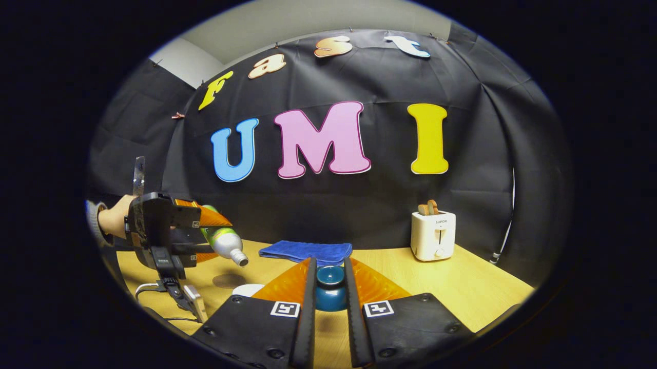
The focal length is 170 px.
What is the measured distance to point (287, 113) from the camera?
0.564m

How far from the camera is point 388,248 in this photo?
0.545m

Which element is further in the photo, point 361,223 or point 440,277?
point 361,223

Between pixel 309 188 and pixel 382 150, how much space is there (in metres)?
0.293

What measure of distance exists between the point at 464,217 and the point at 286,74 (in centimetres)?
99.9

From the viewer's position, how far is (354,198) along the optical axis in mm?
554

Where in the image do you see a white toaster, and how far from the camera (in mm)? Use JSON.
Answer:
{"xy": [434, 236], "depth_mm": 337}

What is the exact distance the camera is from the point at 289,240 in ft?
2.082

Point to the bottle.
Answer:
(226, 243)

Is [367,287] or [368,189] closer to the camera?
[367,287]

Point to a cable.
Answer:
(154, 287)

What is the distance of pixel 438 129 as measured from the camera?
0.417 metres

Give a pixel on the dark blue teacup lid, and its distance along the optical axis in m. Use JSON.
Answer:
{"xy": [330, 294], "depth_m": 0.095}

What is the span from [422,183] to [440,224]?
0.627 feet

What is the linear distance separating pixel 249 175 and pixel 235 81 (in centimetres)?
68.0

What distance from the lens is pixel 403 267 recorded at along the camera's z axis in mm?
362

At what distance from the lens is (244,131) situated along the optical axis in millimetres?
618

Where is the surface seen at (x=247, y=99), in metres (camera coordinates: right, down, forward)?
(-0.402, -0.493, 0.618)

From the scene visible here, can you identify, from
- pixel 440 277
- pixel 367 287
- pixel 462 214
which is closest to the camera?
pixel 367 287

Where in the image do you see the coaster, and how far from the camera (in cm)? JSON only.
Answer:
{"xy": [228, 280], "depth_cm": 32.2}

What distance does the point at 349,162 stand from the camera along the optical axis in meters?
0.531

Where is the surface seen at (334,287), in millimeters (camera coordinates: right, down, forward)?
(4, 83, 101)

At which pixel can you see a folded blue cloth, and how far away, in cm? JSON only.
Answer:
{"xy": [306, 251], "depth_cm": 55.1}
